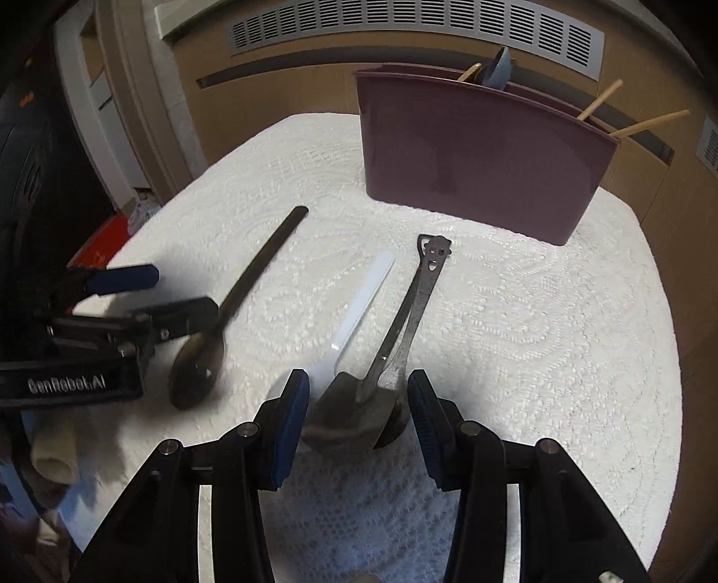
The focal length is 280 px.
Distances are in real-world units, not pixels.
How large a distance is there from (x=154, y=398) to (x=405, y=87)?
0.239 m

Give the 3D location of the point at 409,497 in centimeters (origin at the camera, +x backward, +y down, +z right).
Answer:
(-9.7, 8.3, 2.3)

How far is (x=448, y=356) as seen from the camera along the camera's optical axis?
134mm

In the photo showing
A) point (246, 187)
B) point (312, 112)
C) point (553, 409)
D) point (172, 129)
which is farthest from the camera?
point (172, 129)

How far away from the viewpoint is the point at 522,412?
0.369 ft

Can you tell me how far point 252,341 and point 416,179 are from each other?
15.4 centimetres

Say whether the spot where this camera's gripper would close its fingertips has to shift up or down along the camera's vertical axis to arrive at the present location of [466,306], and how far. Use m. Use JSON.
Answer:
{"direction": "up", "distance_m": 0.035}

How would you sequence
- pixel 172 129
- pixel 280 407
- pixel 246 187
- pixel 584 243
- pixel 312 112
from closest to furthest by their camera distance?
pixel 280 407 < pixel 584 243 < pixel 246 187 < pixel 312 112 < pixel 172 129

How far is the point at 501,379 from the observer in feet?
0.406

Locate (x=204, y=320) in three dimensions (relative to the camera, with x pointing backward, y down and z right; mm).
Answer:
(-127, 8, -79)

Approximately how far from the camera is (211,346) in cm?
14.2

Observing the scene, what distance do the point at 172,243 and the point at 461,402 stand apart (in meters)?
0.251

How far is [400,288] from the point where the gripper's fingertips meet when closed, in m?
0.060

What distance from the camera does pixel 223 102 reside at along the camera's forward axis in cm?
41.4

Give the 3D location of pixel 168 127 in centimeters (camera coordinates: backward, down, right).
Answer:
(-42.5, -41.0, -43.7)

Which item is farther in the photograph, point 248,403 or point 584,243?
point 584,243

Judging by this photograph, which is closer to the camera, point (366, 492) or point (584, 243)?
point (366, 492)

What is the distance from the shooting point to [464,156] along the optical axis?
0.153m

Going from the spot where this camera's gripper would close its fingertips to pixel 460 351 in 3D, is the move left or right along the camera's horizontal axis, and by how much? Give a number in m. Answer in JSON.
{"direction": "right", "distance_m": 0.052}

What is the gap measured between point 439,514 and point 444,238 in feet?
0.544

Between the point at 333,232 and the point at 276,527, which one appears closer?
the point at 276,527

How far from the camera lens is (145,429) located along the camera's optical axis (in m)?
0.113

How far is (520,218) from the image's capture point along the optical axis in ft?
0.569

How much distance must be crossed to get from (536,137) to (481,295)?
109mm

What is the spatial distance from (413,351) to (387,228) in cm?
9.4

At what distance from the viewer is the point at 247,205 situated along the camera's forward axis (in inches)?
8.69

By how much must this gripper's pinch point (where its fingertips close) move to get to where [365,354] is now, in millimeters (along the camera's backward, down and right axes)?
(-8, -11, 3)
